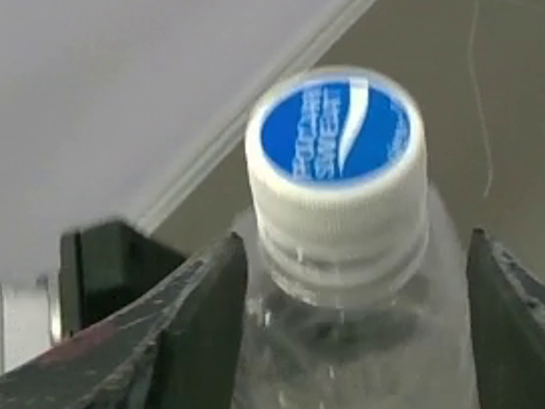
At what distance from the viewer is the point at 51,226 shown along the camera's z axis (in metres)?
0.764

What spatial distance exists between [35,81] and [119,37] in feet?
0.273

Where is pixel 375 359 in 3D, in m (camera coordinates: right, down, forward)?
(0.020, 0.029, 0.152)

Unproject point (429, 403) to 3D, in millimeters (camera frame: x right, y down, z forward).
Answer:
(32, 41, 162)

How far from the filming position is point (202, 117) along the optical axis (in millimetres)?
825

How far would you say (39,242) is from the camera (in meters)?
0.765

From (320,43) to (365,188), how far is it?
700mm

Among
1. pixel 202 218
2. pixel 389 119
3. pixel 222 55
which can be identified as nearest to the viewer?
pixel 389 119

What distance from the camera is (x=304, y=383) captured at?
0.157 m

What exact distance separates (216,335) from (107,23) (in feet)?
2.017

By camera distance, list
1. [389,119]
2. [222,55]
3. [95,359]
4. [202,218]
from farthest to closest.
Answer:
[222,55], [202,218], [389,119], [95,359]

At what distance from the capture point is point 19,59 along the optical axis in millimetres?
657

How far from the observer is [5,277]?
759 mm

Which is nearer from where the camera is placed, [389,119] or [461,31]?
[389,119]

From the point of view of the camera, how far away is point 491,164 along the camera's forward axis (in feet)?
2.145

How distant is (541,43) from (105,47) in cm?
39.5

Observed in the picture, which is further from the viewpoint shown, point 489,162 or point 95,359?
point 489,162

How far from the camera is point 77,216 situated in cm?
78.1

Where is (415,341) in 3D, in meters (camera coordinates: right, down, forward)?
(0.028, 0.026, 0.153)

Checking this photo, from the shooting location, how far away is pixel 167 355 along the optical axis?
0.094 metres

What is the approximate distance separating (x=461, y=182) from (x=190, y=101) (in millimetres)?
296

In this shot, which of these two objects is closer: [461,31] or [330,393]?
[330,393]

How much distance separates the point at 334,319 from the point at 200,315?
41 millimetres
